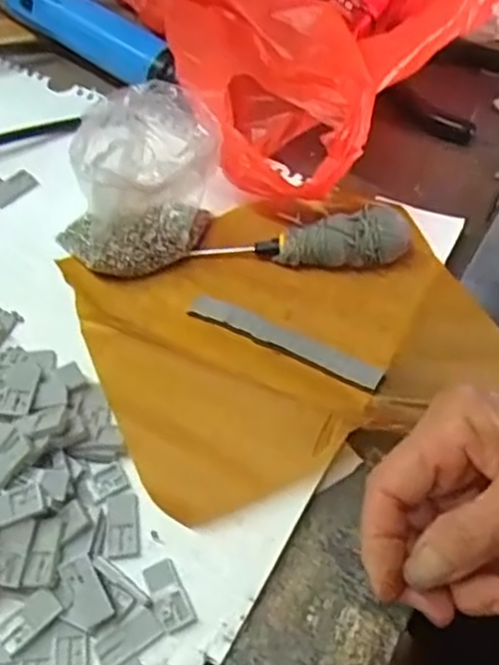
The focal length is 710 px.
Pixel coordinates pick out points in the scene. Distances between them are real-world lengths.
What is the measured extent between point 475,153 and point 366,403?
0.20 meters

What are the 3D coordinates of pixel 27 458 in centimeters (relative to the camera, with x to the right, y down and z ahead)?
(-9.6, 5.5, 30.4)

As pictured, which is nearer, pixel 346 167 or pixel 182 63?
pixel 346 167

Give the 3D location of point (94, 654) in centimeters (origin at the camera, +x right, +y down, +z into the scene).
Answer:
(-6.2, 13.0, 28.0)

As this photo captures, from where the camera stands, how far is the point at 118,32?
1.547ft

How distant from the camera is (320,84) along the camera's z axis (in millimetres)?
415

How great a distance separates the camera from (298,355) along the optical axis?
35.8cm

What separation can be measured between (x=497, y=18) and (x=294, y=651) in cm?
43.9

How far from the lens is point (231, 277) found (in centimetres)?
39.3

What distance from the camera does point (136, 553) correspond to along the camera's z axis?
0.30m

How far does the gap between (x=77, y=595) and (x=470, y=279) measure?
0.25 meters

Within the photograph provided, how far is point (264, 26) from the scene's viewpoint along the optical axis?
44.7 centimetres

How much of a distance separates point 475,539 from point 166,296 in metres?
0.21

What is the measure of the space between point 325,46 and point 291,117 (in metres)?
0.04

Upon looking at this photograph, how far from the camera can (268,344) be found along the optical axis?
36.3 centimetres

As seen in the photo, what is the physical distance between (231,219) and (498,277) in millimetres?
154

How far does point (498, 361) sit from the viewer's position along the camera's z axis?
1.076 feet

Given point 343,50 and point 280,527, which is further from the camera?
point 343,50

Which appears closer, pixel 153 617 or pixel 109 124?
pixel 153 617

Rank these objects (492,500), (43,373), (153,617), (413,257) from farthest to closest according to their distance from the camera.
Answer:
(413,257) > (43,373) > (153,617) > (492,500)

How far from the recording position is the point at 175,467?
30.8cm

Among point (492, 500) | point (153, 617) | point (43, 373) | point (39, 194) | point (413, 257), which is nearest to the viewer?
point (492, 500)

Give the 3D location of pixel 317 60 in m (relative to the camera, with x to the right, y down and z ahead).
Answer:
(0.039, -0.156, 0.419)
